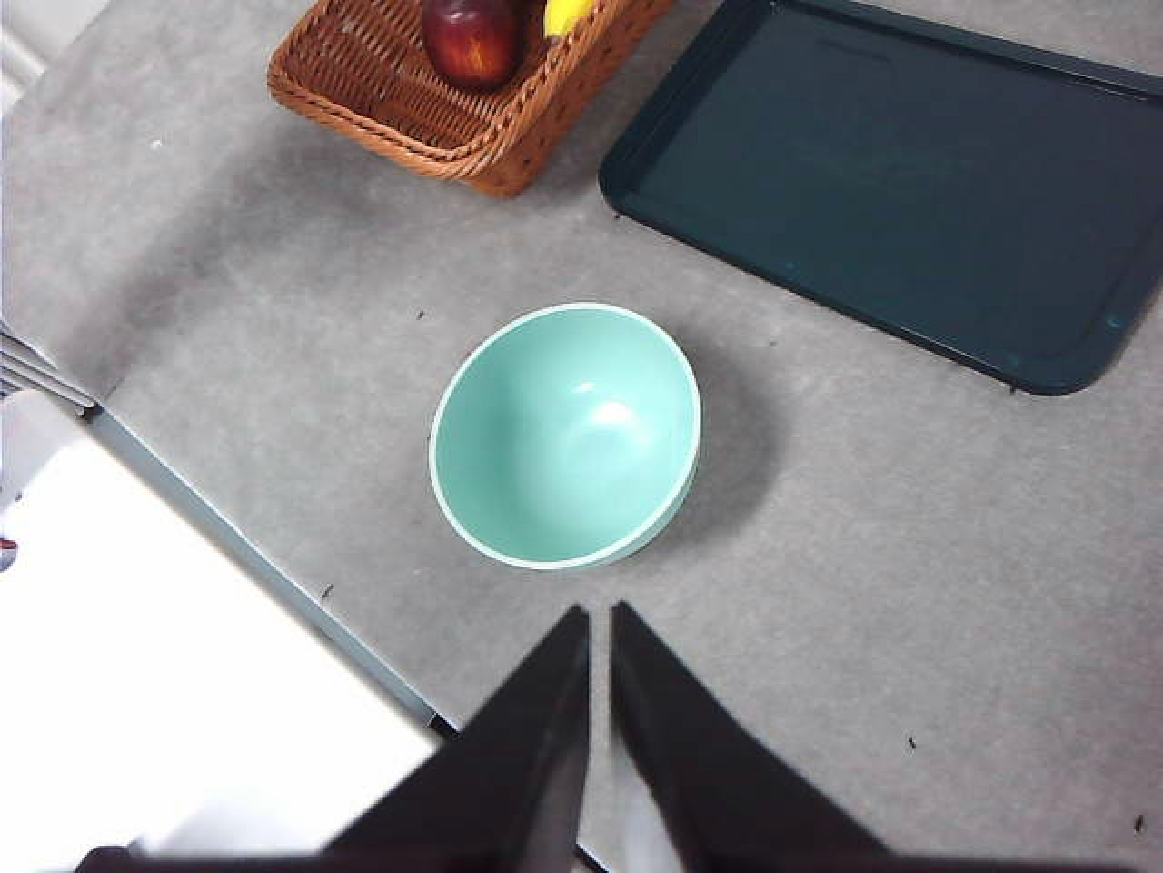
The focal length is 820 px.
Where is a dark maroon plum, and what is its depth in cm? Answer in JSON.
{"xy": [471, 39], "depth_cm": 46.7}
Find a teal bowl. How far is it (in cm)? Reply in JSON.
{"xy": [566, 431], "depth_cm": 40.2}
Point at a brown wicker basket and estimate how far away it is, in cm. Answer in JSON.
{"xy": [391, 100], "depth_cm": 52.5}
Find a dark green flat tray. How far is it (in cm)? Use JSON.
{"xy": [891, 184], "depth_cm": 39.6}
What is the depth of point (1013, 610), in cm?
31.3
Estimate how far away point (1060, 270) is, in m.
0.354
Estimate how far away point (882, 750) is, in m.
0.308
